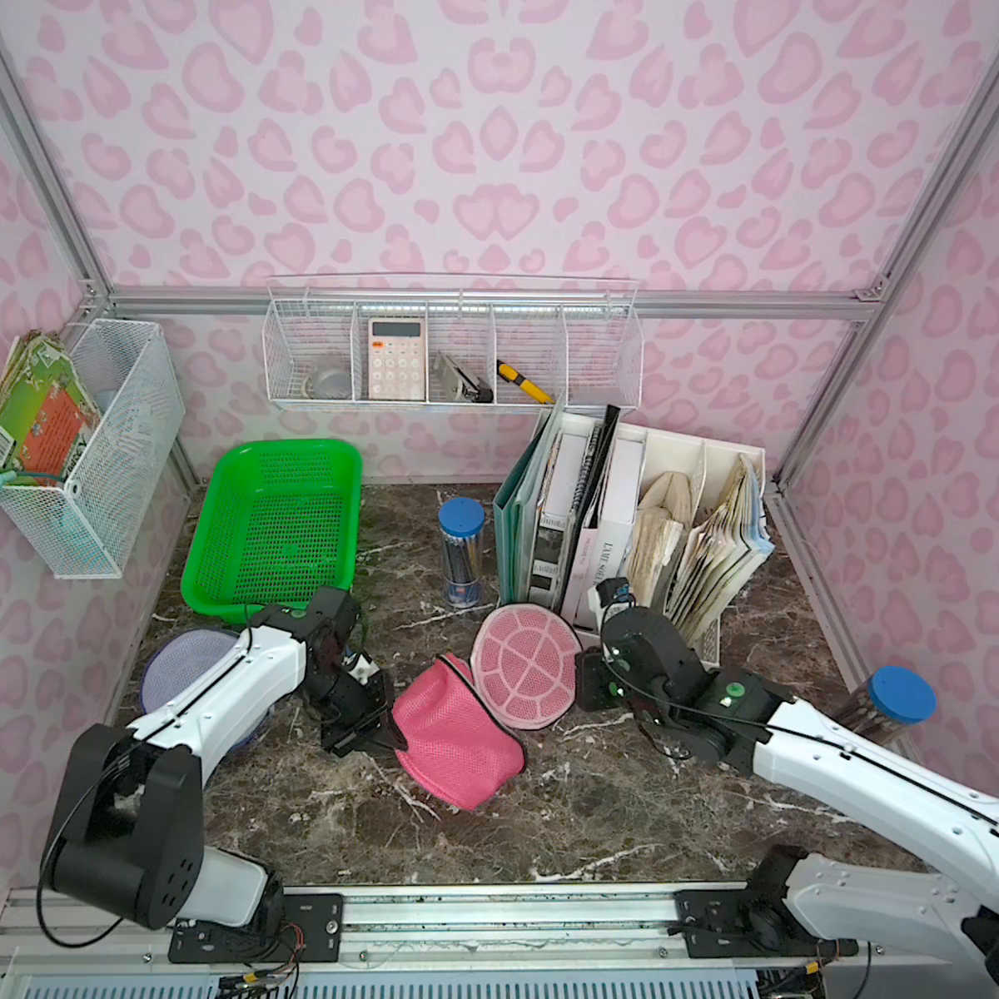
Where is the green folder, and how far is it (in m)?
(516, 501), 0.764 m
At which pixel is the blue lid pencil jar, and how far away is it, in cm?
(462, 519), 90.7 cm
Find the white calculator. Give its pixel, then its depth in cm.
(395, 349), 96.1 cm
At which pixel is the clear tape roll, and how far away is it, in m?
(326, 383), 0.945 m
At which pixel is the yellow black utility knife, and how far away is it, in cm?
(504, 370), 100.4 cm
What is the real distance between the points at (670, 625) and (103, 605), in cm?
86.8
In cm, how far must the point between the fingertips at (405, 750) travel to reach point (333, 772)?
14.2
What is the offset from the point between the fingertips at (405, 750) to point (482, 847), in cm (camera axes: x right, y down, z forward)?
9.9, 13.1, 1.4
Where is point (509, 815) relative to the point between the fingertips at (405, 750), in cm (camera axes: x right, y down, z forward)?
13.7, 10.1, 3.8
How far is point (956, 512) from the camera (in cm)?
87.1
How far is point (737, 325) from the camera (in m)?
1.029
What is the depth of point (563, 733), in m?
0.907
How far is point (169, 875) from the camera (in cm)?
43.7
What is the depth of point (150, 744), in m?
0.456
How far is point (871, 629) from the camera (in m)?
1.037
